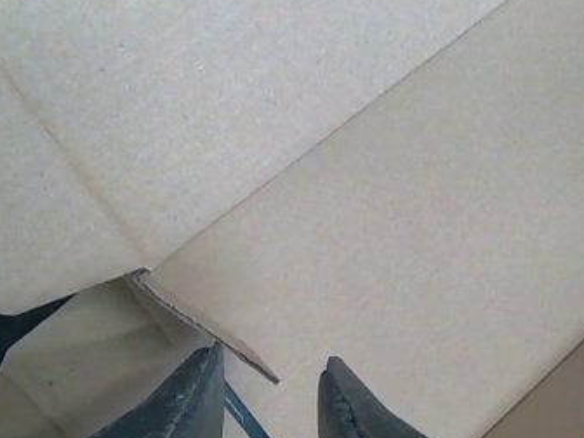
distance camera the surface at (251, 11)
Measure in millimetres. Approx. 134 mm.
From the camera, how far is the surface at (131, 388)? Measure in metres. Approx. 0.165 m.
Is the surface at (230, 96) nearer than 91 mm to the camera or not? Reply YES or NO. NO.
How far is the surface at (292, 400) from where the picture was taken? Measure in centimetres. Approx. 18.8 cm.
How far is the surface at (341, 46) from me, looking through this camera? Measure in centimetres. Approx. 14.4 cm.
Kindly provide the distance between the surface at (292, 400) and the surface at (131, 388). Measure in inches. Approx. 1.9 in.
